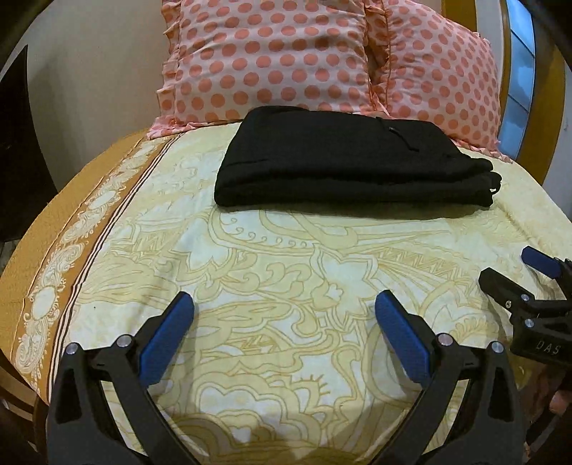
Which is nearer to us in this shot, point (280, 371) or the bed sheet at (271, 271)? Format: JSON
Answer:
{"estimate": "point (280, 371)"}
